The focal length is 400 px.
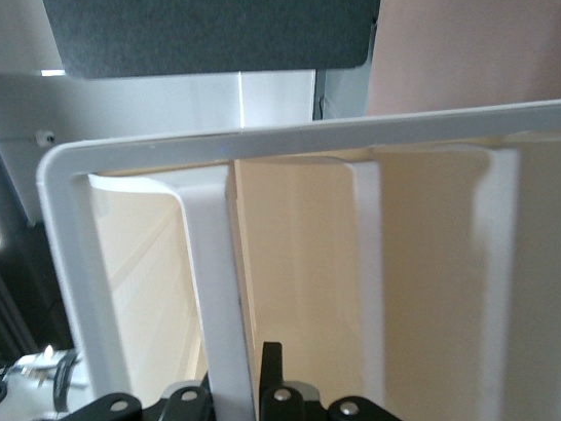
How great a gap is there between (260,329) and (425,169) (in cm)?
20.1

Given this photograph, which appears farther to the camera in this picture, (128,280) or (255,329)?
(255,329)

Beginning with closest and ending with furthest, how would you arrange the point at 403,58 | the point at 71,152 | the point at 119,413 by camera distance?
the point at 119,413 < the point at 71,152 < the point at 403,58

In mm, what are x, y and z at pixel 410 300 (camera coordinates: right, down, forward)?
(74, 51, 224)

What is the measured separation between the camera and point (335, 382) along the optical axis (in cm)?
26.3

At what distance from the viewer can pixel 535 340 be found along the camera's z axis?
23.2 centimetres

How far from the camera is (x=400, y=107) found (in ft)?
1.724

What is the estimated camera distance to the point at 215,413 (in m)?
0.120

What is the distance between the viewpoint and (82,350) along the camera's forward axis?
0.570 feet

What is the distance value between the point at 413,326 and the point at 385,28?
0.463m

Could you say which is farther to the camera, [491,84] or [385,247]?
[491,84]

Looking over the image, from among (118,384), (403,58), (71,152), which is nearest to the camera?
(71,152)

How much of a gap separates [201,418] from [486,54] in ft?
1.193

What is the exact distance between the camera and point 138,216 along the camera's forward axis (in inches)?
9.26

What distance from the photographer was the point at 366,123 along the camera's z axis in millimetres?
167

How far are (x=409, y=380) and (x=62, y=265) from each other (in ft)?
0.671

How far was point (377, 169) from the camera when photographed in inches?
6.99

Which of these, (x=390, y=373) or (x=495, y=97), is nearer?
(x=390, y=373)

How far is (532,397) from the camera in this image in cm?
24.4

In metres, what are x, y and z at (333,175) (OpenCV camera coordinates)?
(0.027, -0.018, 0.205)

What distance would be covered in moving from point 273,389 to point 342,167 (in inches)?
4.18

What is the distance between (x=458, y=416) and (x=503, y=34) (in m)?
0.287

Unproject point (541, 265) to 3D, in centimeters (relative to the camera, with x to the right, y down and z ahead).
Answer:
(14.4, 3.0, 21.8)
